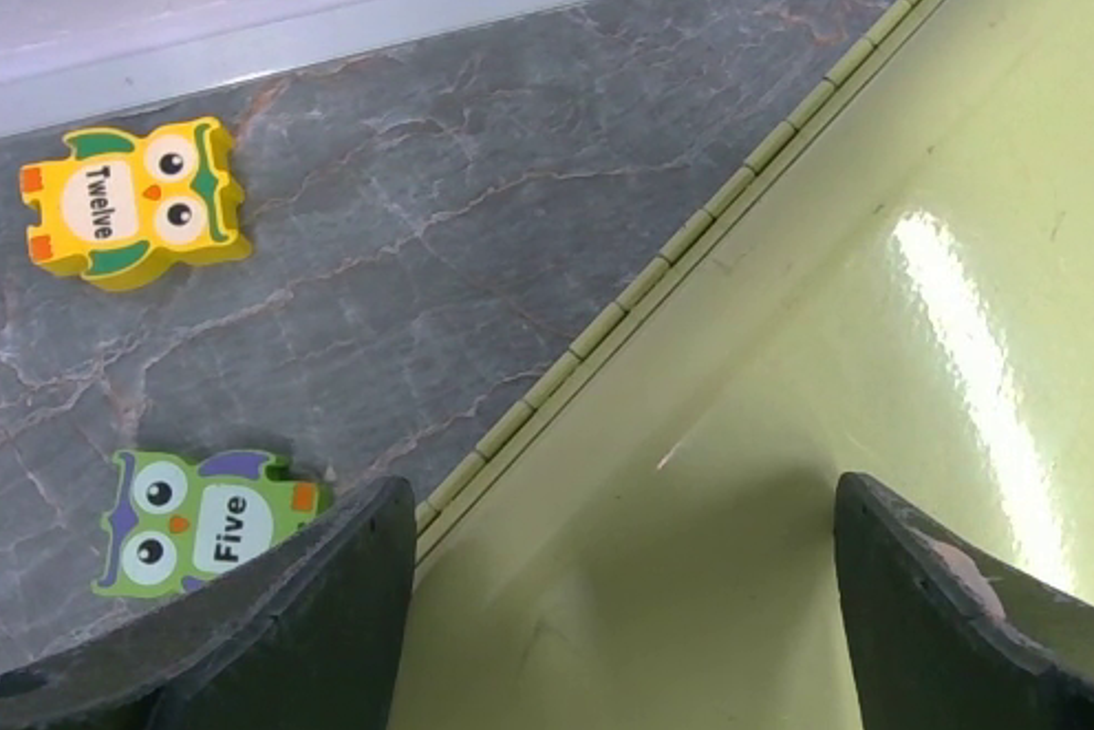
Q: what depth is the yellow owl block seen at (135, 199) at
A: Approximately 329 mm.
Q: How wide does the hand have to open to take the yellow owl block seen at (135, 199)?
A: Approximately 67 mm.
